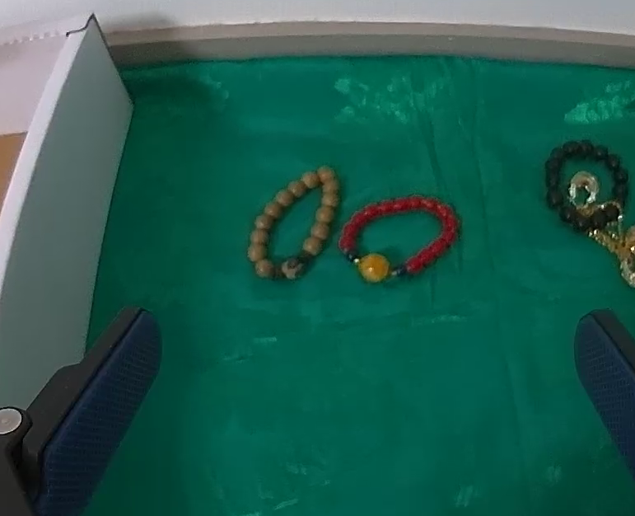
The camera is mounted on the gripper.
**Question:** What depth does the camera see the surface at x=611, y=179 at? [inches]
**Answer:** 12.7 in.

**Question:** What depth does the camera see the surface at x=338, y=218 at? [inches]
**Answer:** 13.0 in.

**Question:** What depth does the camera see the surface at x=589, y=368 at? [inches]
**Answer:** 3.9 in.

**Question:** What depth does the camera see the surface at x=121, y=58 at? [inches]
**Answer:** 14.7 in.

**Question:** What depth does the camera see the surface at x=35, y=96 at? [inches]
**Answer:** 13.7 in.

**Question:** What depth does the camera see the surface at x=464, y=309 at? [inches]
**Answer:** 11.8 in.

